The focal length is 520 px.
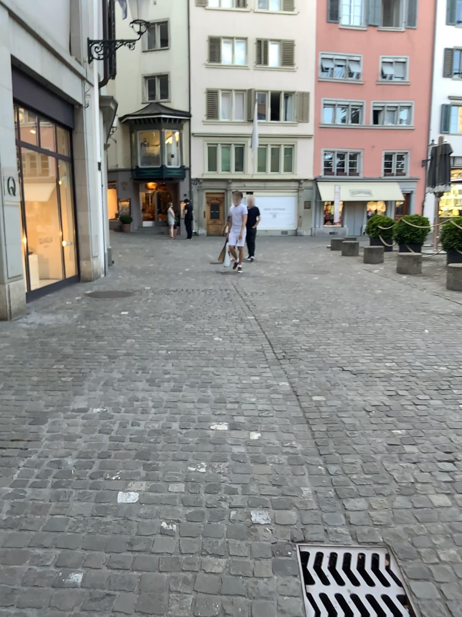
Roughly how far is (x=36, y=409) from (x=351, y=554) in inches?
86.7

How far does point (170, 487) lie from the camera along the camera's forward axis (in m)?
2.48

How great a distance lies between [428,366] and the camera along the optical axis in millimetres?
4332

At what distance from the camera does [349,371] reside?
4258mm

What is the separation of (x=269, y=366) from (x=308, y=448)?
1497mm

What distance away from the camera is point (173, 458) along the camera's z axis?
277cm

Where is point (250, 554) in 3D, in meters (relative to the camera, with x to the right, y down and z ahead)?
(0.08, 1.00, 2.04)

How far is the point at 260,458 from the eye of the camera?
111 inches

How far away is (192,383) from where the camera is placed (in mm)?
3965

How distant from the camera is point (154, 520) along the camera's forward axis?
222cm

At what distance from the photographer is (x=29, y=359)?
14.5ft

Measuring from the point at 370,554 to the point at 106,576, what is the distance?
1.04 m

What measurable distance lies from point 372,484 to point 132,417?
1.53 metres

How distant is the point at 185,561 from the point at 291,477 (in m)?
0.81

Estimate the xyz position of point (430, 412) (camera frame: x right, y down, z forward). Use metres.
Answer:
(1.31, 0.72, 3.38)

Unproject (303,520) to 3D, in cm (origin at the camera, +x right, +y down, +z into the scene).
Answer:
(32, 96, 227)

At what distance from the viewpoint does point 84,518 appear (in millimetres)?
2209
